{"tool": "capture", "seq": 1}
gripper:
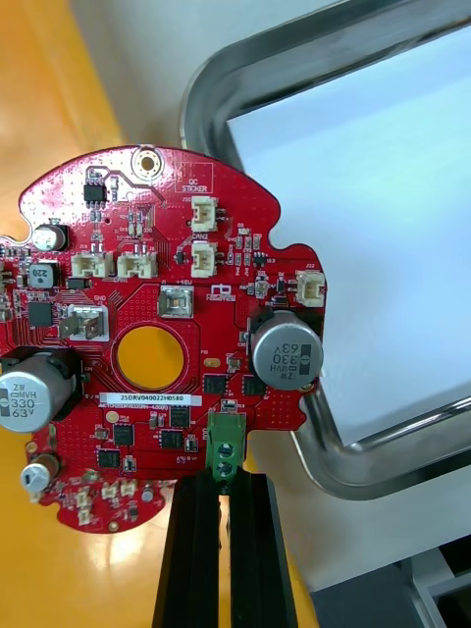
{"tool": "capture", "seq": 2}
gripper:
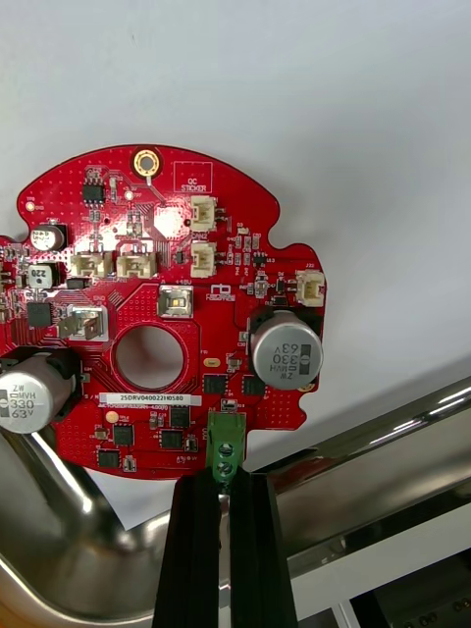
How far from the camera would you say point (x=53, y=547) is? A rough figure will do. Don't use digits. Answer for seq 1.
Twenty-five centimetres
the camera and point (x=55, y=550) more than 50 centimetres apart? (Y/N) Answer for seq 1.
N
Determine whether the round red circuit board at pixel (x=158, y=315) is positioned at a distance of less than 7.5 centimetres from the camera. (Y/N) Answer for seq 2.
N
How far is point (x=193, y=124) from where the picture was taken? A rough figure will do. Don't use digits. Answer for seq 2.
Ten centimetres
